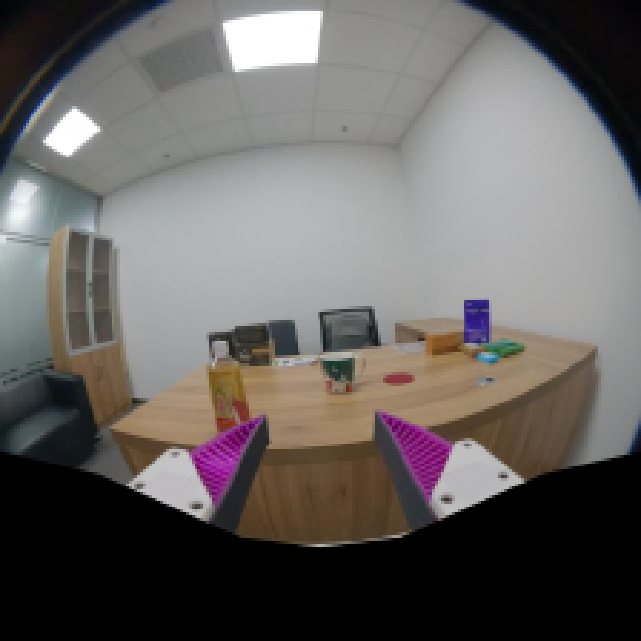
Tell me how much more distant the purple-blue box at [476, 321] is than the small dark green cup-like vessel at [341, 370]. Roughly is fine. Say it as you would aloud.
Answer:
Twenty-seven centimetres
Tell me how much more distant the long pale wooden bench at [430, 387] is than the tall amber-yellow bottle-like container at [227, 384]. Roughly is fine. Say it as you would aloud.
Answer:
Eighteen centimetres
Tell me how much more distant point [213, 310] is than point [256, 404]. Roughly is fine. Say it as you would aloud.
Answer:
One hundred fifty centimetres
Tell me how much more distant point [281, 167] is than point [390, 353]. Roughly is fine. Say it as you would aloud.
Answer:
One hundred six centimetres
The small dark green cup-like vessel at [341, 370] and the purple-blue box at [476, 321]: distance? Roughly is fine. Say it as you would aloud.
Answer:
Sixty-five centimetres
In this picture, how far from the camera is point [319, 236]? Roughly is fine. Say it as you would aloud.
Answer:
Two hundred fifteen centimetres
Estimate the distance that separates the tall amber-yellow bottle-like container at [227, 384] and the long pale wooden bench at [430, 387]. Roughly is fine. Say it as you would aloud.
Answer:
Forty-nine centimetres
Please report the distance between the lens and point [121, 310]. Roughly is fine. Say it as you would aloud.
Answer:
One hundred ninety-eight centimetres
